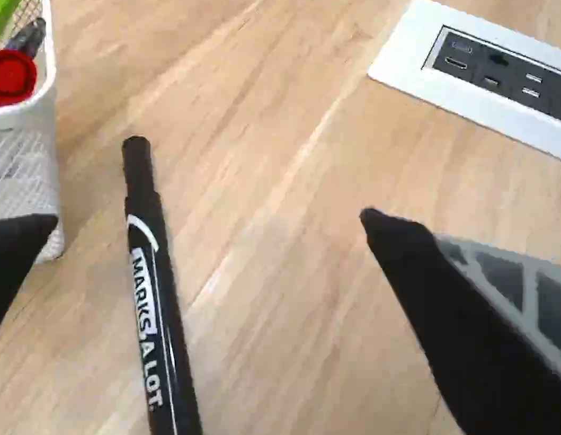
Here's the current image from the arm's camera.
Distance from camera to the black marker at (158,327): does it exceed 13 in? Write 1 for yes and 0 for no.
0
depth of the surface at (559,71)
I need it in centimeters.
36.5 cm or so.
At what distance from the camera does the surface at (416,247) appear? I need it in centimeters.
The depth is 10.1 cm.
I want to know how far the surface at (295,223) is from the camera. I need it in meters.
Approximately 0.264 m.
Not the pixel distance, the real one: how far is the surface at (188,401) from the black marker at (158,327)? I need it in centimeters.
Best guess: 2.9 cm.
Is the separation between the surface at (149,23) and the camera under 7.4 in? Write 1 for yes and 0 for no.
0
